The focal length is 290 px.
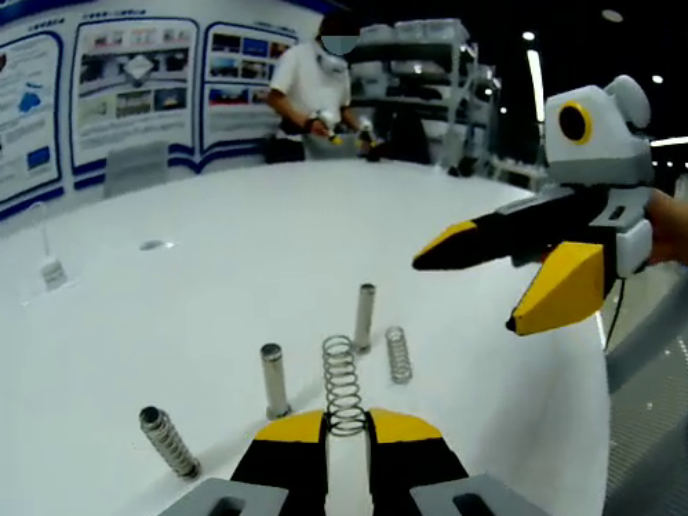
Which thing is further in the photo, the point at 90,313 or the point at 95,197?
the point at 95,197

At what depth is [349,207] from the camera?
24.43 inches

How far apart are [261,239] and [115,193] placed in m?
1.48

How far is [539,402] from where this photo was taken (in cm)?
17.4

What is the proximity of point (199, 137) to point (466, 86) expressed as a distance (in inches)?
105.77

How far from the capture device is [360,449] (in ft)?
0.49

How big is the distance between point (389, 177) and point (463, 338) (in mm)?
898

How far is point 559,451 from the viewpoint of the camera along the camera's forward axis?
12.9cm

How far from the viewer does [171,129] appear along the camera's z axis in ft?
5.66

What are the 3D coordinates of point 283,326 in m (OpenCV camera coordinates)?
(-0.054, 0.061, 0.252)

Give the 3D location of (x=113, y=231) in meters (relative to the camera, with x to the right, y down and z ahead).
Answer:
(-0.455, -0.060, 0.447)

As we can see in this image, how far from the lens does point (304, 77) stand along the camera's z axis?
128.6 cm

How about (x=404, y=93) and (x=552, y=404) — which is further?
(x=404, y=93)

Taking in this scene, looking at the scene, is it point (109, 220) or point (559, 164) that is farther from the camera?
point (109, 220)

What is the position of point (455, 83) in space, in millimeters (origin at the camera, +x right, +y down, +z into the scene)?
(838, -1320, 1803)

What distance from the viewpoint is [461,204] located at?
29.83 inches

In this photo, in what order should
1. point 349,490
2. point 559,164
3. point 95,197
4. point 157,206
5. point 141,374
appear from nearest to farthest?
point 349,490, point 559,164, point 141,374, point 157,206, point 95,197

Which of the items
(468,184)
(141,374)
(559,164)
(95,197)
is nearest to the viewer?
(559,164)

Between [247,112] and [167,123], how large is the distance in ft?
2.40

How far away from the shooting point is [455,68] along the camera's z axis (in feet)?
5.76

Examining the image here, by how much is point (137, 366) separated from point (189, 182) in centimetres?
83.9

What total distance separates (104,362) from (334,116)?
152.6 cm

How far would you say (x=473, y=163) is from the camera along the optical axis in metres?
1.42
